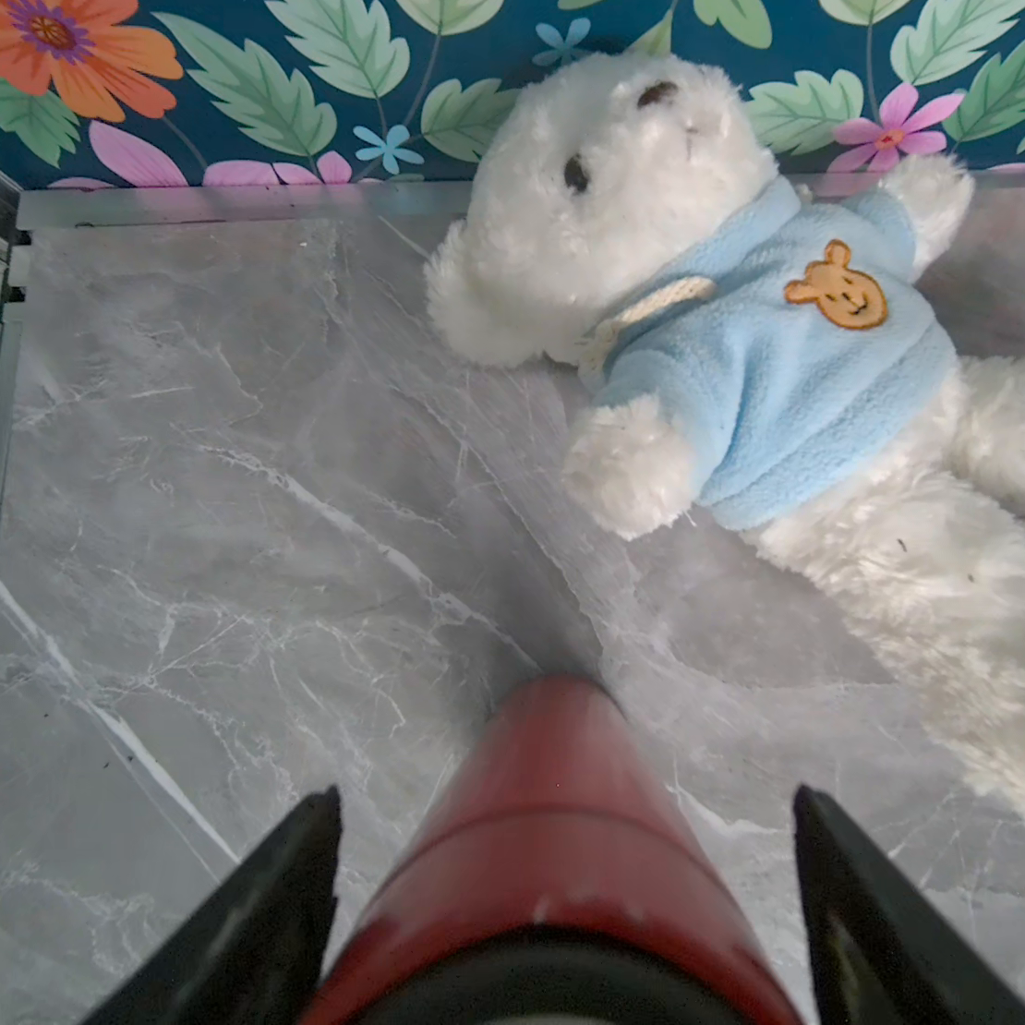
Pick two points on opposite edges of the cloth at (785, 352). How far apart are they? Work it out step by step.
Real span ~ 8.5 cm
Opposite edges: (699, 244), (868, 457)
Span in the image = sqrt((868 - 699)**2 + (457 - 244)**2) = 272 px
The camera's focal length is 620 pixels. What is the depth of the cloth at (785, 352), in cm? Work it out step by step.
Depth = focal length * real span / span in the image = 620 * 8.5 / 272 = 19.4 cm
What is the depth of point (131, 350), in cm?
30.2
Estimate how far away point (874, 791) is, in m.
0.265
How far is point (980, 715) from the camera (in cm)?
17.5
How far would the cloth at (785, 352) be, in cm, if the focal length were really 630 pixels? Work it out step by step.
Depth = focal length * real span / span in the image = 630 * 8.5 / 272 = 19.7 cm
